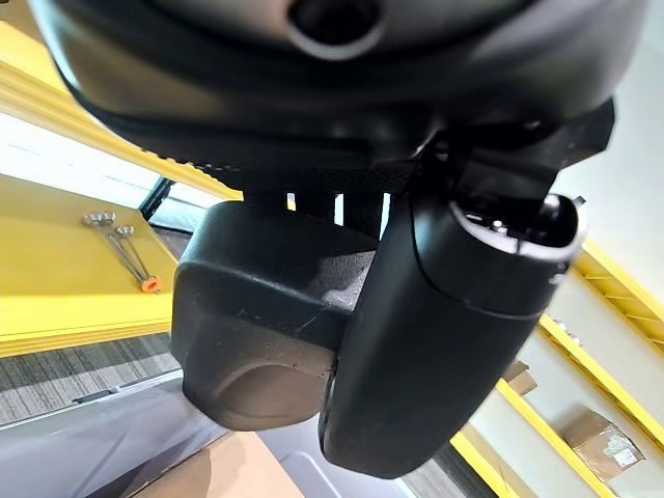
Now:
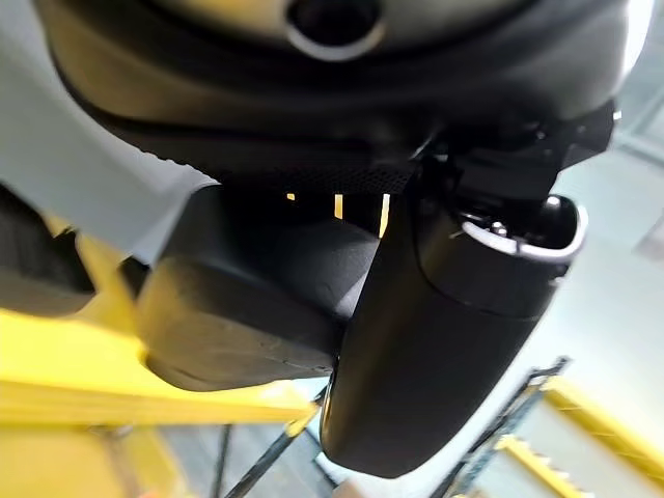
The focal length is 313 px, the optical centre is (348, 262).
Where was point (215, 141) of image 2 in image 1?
on the gripper
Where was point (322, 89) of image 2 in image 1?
on the gripper
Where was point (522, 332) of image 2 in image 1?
on the gripper
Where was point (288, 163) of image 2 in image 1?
on the gripper
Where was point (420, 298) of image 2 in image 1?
on the gripper
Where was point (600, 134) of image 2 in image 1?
on the gripper
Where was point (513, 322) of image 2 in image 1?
on the gripper
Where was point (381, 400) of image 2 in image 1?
on the gripper
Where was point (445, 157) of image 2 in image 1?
on the gripper
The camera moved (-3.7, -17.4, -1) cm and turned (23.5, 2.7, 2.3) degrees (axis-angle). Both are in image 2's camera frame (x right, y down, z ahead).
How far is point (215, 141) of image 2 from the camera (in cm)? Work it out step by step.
Same point in image 1: it moves with the camera, so can't triangulate
Depth ≈ 6.2 cm
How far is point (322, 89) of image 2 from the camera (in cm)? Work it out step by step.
Same point in image 1: it moves with the camera, so can't triangulate
Depth ≈ 5.2 cm
